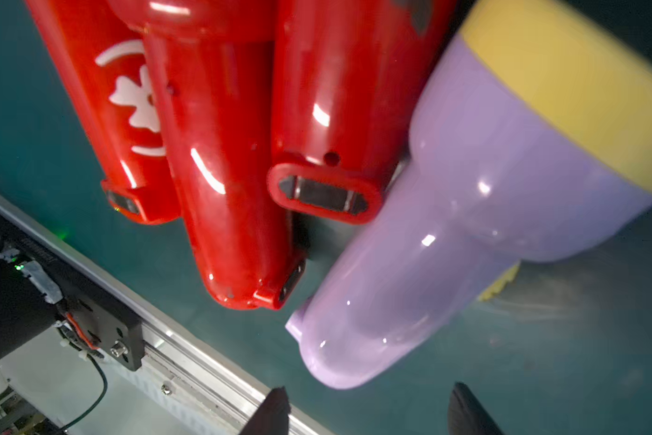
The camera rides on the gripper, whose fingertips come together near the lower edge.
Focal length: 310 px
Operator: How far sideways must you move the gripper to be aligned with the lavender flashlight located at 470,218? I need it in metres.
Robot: right by 0.017
